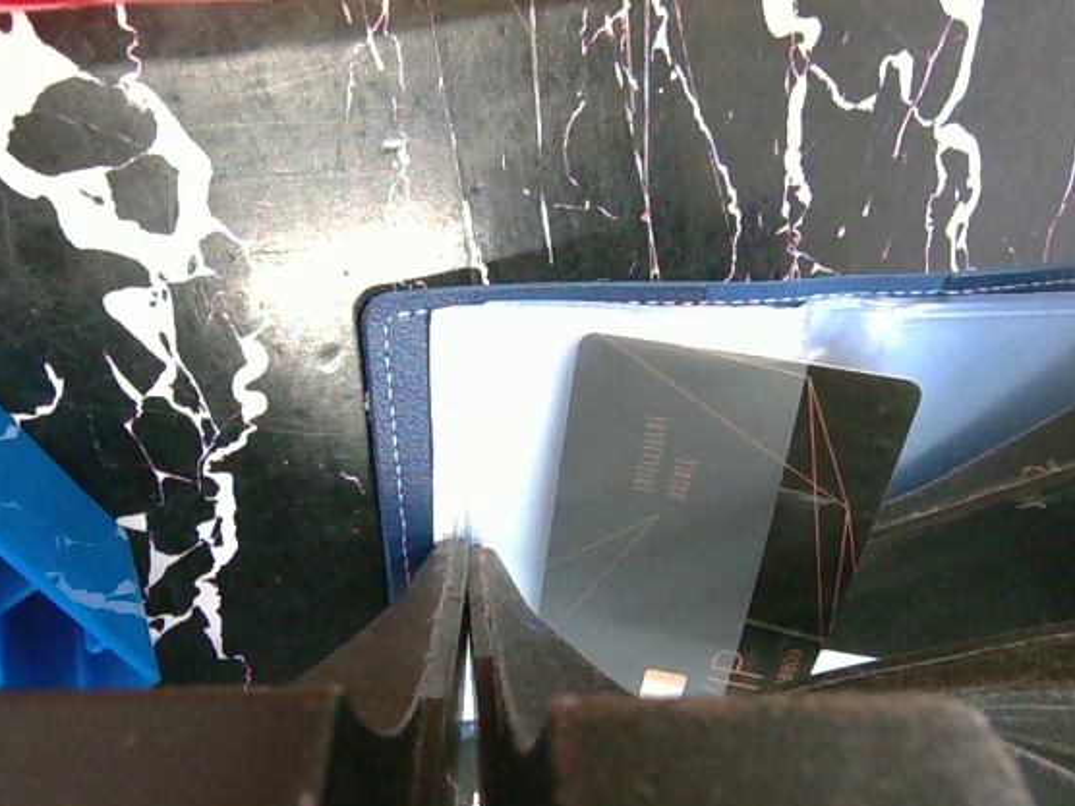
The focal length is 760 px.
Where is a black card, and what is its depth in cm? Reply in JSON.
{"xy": [724, 478], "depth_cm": 13.5}
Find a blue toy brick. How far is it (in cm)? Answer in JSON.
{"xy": [6, 588], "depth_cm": 8.2}
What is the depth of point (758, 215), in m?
0.16
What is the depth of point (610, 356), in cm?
13.3
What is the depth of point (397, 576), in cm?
14.8
